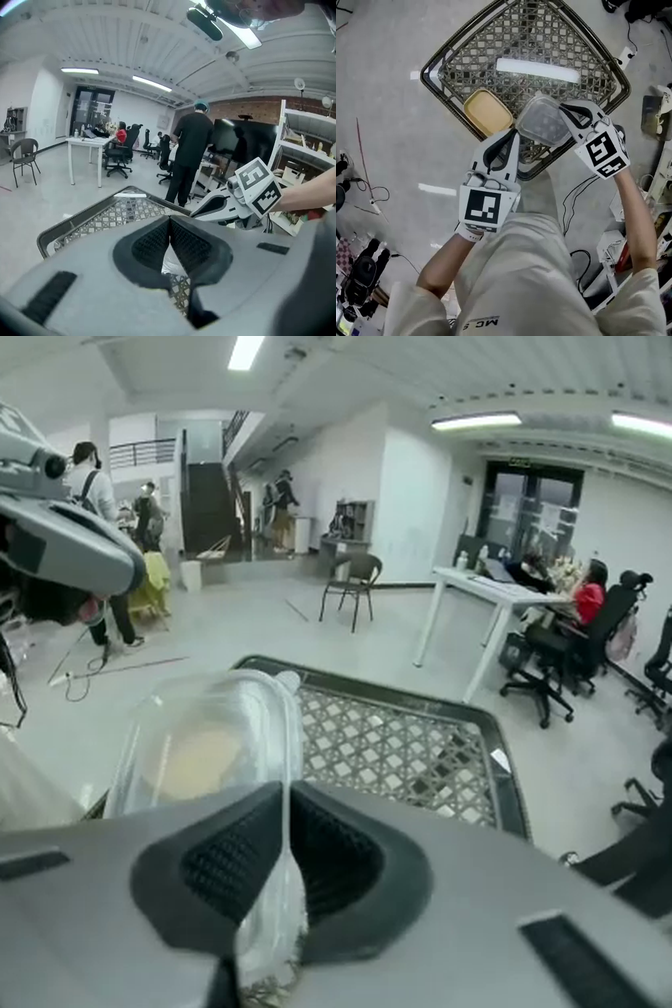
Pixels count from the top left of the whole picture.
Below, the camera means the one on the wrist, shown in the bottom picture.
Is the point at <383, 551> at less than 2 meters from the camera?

no

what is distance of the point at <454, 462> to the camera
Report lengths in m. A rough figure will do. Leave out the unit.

3.2

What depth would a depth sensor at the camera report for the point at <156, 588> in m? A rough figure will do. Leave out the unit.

1.7

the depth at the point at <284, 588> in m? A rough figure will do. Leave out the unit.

3.3

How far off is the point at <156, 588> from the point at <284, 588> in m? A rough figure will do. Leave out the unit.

1.9

